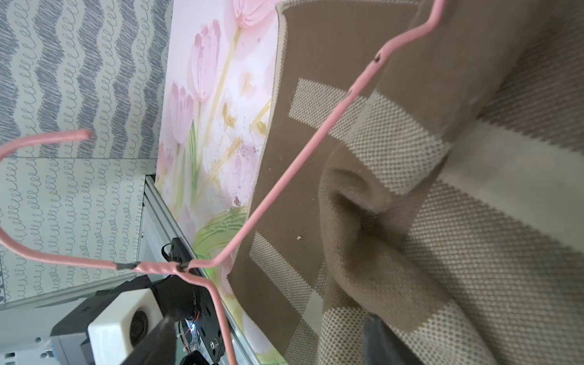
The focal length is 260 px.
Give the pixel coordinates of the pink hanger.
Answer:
(157, 267)

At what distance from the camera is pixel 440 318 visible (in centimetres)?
13.3

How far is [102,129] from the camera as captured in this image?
483mm

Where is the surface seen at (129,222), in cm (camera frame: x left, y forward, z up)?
(40.8, 60.9, -9.4)

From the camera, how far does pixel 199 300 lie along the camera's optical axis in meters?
0.39

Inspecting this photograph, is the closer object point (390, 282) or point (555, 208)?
point (555, 208)

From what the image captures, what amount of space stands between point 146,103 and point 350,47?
1.592ft

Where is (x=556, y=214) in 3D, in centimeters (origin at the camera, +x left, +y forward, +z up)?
(-10.5, 11.5, -1.2)

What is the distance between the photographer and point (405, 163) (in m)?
0.14

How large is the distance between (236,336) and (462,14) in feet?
1.20

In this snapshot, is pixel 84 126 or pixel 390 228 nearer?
pixel 390 228

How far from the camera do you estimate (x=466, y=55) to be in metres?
0.12

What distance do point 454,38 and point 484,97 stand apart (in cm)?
2.7

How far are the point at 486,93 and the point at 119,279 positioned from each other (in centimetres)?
81.5

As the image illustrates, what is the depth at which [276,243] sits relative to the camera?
25.1 centimetres

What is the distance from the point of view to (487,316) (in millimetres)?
131

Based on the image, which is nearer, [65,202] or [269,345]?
[269,345]

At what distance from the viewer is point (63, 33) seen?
0.39m
